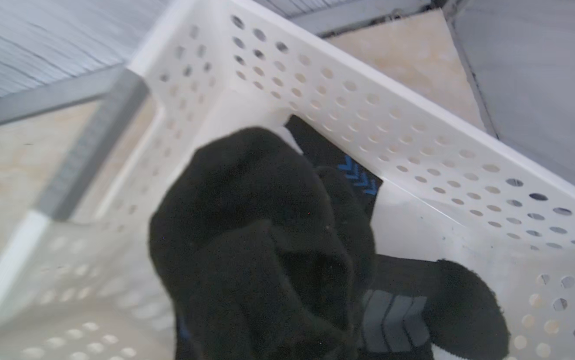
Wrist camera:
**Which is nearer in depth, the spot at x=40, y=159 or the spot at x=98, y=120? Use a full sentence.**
Between the spot at x=40, y=159 and the spot at x=98, y=120, the lens is nearest to the spot at x=98, y=120.

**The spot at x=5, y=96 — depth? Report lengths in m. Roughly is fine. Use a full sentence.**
Looking through the camera, the spot at x=5, y=96 is about 0.24m away.

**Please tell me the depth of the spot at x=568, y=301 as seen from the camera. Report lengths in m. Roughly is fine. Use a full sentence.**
The estimated depth of the spot at x=568, y=301 from the camera is 0.19m.

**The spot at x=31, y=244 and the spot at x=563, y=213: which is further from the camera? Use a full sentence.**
Checking the spot at x=31, y=244 against the spot at x=563, y=213, the farther from the camera turns out to be the spot at x=563, y=213.

